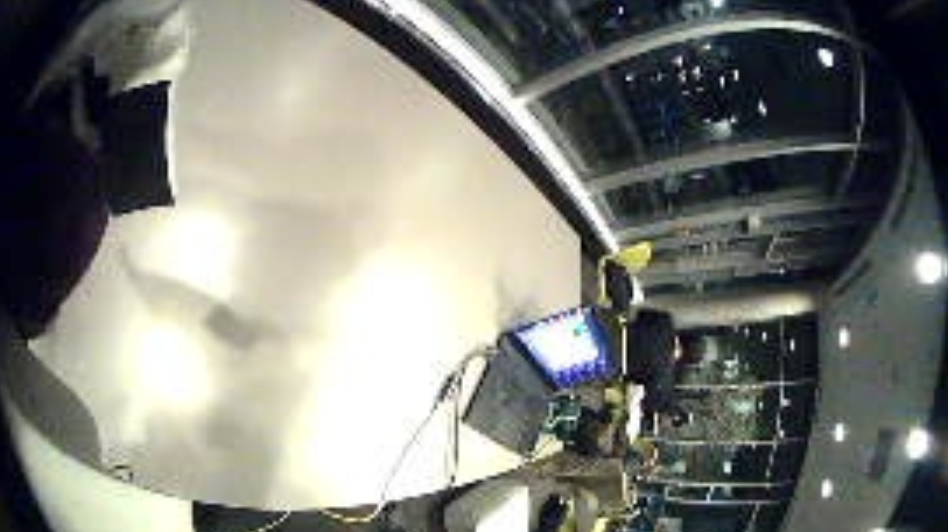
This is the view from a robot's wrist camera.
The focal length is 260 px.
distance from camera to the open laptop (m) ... 0.676
